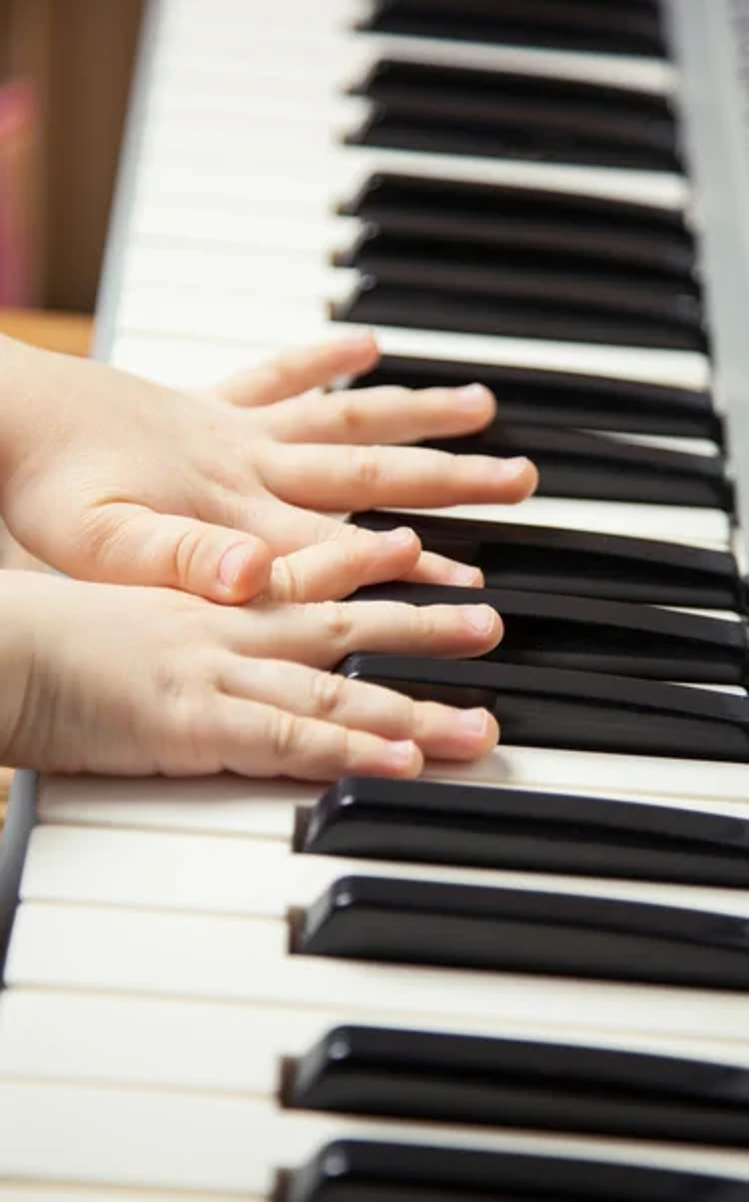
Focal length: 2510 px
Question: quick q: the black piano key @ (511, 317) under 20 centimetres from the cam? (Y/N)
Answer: N.

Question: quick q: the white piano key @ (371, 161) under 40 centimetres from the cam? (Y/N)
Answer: N.

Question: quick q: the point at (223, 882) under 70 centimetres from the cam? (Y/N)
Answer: Y.

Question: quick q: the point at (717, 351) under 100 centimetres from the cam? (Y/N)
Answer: Y.

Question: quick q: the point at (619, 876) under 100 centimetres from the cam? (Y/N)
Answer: Y.

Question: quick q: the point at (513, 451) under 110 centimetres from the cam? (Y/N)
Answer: Y.

